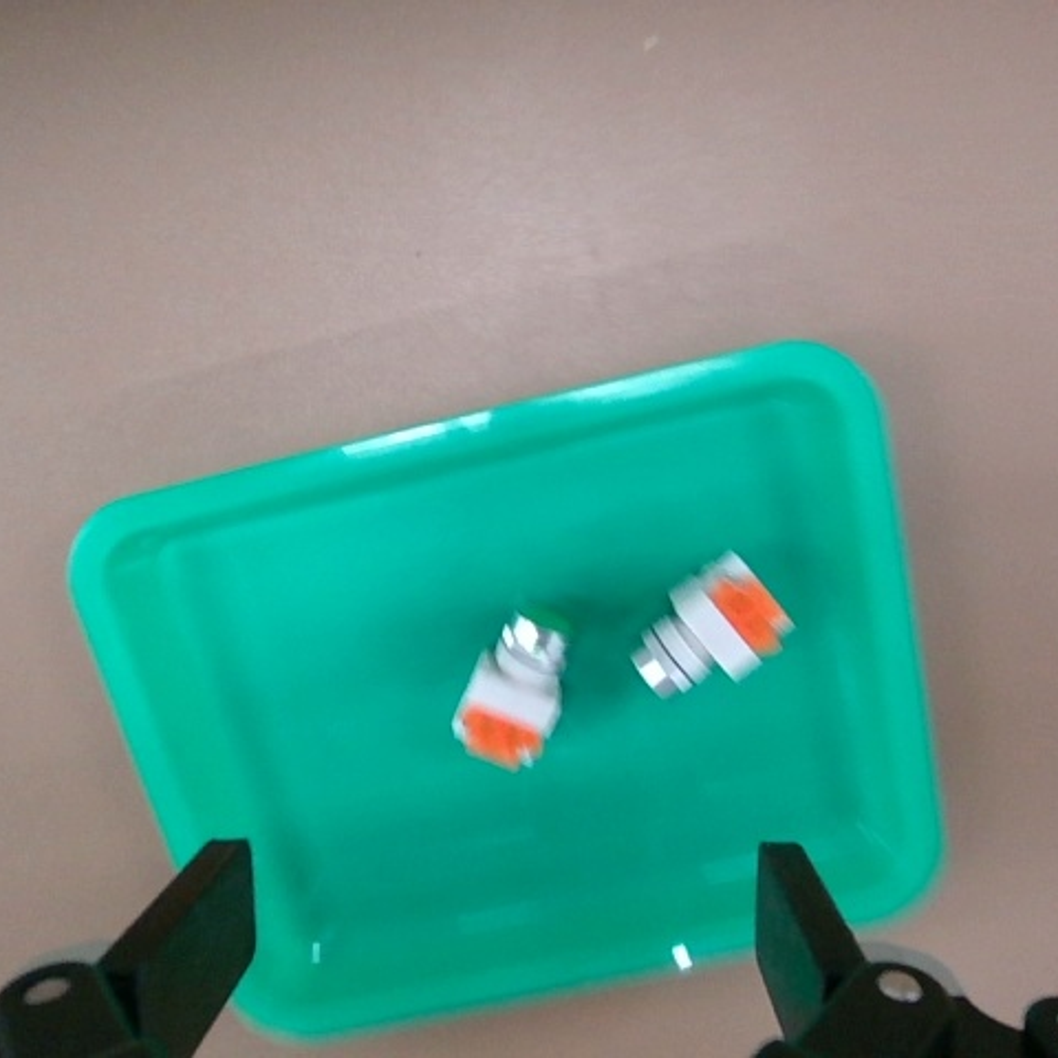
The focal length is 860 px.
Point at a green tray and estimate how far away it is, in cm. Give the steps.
Pixel: (287, 616)
Edges: (147, 789), (912, 614)
Size in the image = √((912 - 147)² + (789 - 614)²) = 785 px
Real size ≈ 33.0 cm
Distance = focal length × real size / size in the image = 860 × 33.0 / 785 = 36.2 cm
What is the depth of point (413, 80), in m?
0.330
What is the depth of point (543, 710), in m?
0.347
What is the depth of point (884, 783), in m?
0.378
